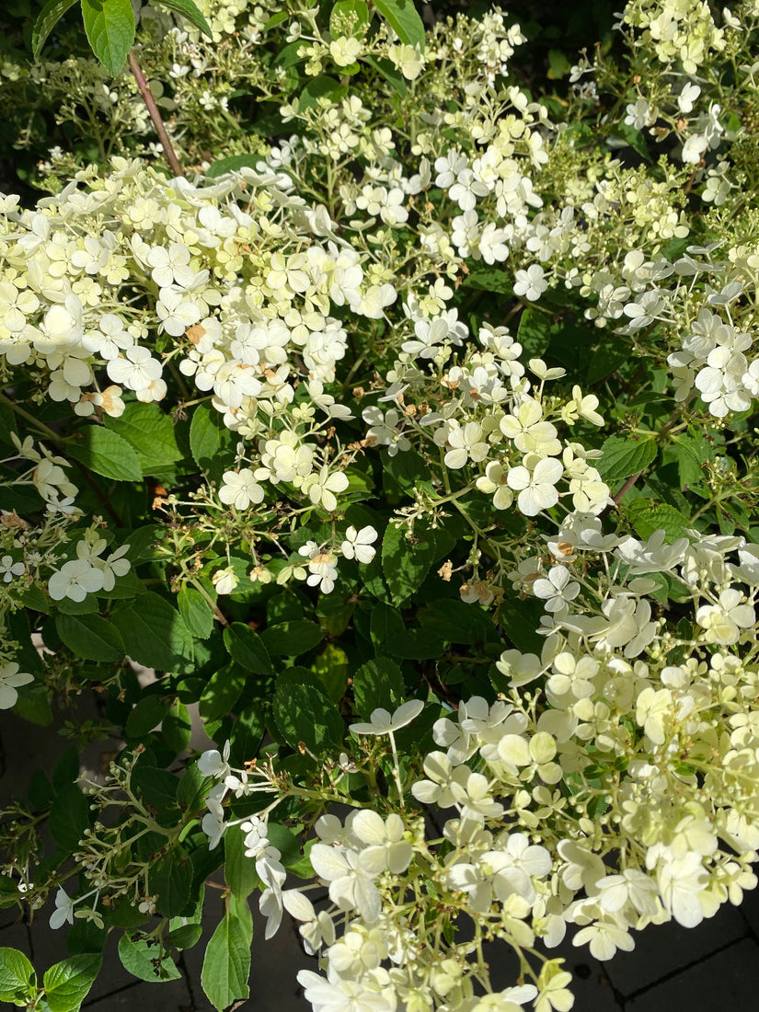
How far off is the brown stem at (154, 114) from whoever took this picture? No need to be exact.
About 0.48 m
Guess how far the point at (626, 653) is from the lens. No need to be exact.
About 0.33 m
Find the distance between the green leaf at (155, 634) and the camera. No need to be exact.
About 0.45 m
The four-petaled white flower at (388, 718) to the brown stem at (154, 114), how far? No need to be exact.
About 0.34 m
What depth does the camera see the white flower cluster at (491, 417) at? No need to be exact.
About 0.39 m
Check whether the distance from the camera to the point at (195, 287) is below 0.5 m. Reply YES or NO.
YES
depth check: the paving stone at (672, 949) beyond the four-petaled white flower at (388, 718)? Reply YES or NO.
YES
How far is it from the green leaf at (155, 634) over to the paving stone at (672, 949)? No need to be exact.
About 0.52 m
